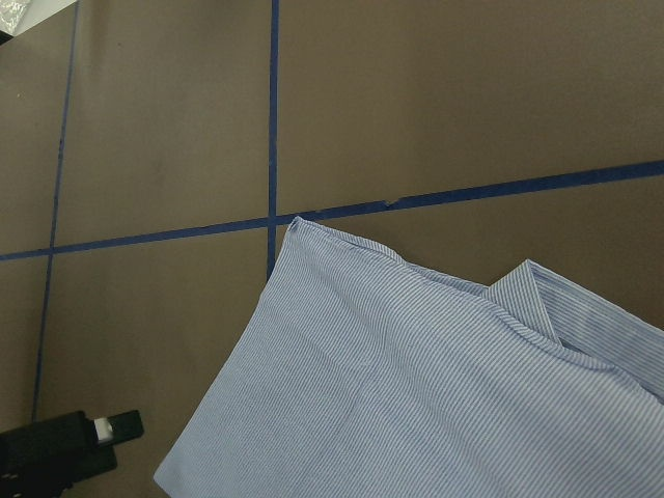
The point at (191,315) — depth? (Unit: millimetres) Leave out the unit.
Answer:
515
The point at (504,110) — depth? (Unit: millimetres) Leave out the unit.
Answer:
375
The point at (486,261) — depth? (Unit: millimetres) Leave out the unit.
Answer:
368
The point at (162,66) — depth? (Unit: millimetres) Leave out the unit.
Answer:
612
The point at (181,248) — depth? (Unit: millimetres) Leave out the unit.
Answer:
540
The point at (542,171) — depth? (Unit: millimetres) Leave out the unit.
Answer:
353
